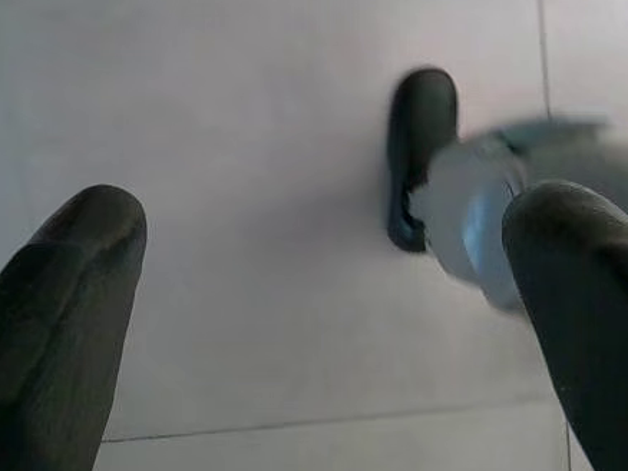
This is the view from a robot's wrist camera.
range offset pixel x=139, y=106 behind pixel x=82, y=215 ... 479 millimetres
depth reading for pixel x=458, y=450 ... 654 millimetres
line length pixel x=458, y=450 to pixel x=308, y=118 ... 391 millimetres
line length pixel x=139, y=106 to pixel x=548, y=86 ... 398 millimetres
